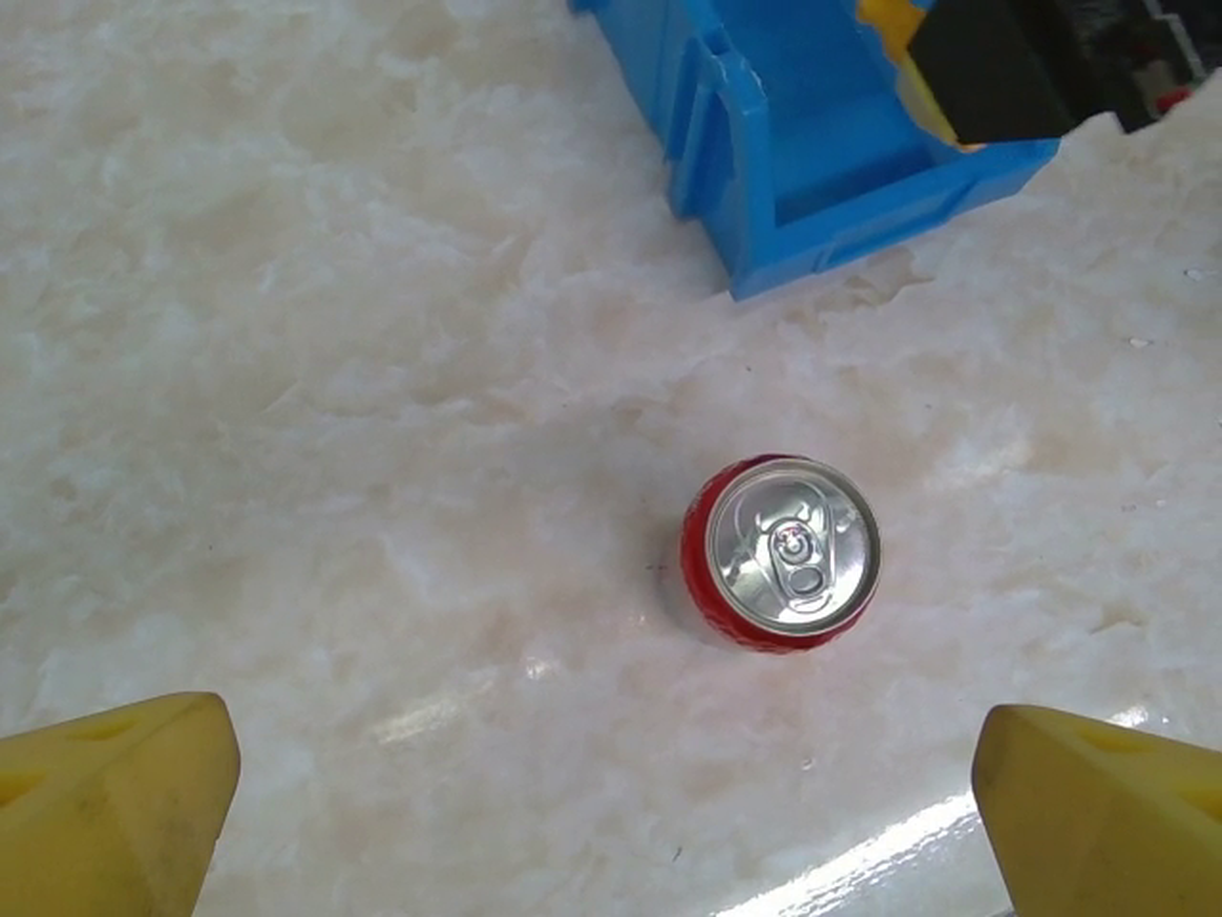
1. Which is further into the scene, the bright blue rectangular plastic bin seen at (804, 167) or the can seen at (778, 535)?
The bright blue rectangular plastic bin.
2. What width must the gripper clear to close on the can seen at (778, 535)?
6.2 cm.
